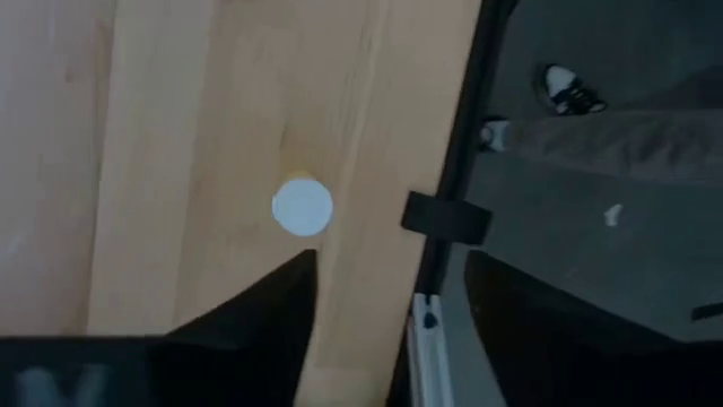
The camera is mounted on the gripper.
If I wanted my jaws lined up with the white cap, how far would I slide sideways?
=> Left: 1.5 in.
For the black clamp, what's the left/right correction for the gripper?
=> Right: 1.7 in.
How far must the end effector move forward until its tips are level with the black clamp?
=> About 4.9 in.
How far forward is the white cap, measured from the fingertips along where the gripper points?
=> About 2.3 in.
